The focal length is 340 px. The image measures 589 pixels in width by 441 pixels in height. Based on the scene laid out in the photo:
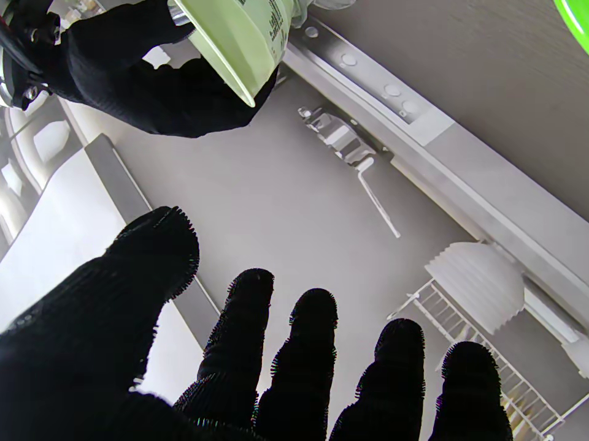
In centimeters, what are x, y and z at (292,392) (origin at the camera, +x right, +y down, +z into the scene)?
(-0.1, 6.3, 12.0)

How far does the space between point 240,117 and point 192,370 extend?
389mm

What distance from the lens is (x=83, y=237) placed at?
1.907ft

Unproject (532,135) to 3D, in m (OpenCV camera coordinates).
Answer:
(0.250, -0.089, 0.364)

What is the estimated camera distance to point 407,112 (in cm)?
50.8

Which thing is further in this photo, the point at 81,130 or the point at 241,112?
the point at 81,130

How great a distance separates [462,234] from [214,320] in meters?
0.359

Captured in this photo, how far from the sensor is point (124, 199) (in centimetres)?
57.2

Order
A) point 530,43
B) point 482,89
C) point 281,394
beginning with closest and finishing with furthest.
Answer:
point 281,394, point 530,43, point 482,89

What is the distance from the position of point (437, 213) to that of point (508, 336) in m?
0.167

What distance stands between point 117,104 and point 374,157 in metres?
0.366

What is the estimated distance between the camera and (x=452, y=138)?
0.478 m

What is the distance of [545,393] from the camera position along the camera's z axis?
1.210ft

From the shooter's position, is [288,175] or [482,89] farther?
[288,175]

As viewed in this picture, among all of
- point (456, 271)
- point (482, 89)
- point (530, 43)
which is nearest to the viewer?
point (530, 43)

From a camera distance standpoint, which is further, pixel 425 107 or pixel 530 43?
pixel 425 107

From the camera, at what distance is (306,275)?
0.469m

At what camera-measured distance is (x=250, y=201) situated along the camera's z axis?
1.734ft

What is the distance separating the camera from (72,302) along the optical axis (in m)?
0.057

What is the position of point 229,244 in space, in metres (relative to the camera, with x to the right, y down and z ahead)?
(-0.100, 0.038, 0.513)

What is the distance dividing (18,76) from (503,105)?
429mm

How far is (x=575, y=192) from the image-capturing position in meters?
0.380

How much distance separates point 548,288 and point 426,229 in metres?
0.149
